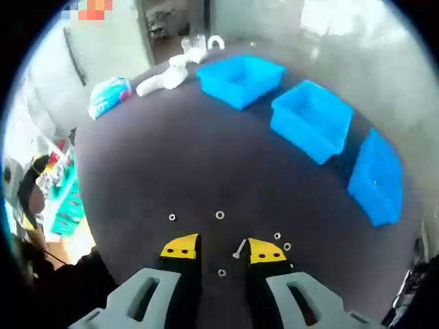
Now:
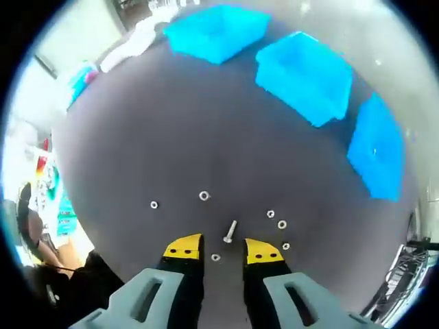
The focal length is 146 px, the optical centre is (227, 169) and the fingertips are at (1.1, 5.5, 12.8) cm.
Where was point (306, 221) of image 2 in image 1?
[310, 243]
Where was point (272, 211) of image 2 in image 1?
[279, 233]
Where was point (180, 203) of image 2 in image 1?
[197, 219]
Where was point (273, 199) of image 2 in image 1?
[279, 223]
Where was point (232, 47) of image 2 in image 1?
[251, 95]
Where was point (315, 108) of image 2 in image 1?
[317, 146]
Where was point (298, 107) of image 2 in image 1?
[304, 148]
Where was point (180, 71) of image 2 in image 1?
[207, 110]
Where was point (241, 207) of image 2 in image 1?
[251, 227]
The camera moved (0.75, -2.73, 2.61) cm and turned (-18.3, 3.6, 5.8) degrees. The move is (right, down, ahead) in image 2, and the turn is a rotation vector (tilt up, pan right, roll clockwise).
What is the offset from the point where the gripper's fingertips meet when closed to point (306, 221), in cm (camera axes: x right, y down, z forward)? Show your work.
Same point in image 1: (310, 243)
Lens distortion: too large to triangulate
Estimated depth ≈ 14.6 cm
Right of the camera ≈ 9.4 cm
Down from the camera ≈ 6.1 cm
From the fingertips = (right, down, depth) - fingertips = (9.4, 6.1, 14.6) - (1.1, 5.5, 12.8) = (8.3, 0.6, 1.8) cm
Is that point where the fingertips would close? no
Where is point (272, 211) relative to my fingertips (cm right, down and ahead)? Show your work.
Same point in image 1: (279, 233)
Lens distortion: too large to triangulate
Estimated depth ≈ 14.7 cm
Right of the camera ≈ 4.9 cm
Down from the camera ≈ 4.5 cm
From the fingertips = (right, down, depth) - fingertips = (4.9, 4.5, 14.7) - (1.1, 5.5, 12.8) = (3.8, -1.0, 1.9) cm
Is that point where the fingertips would close? no
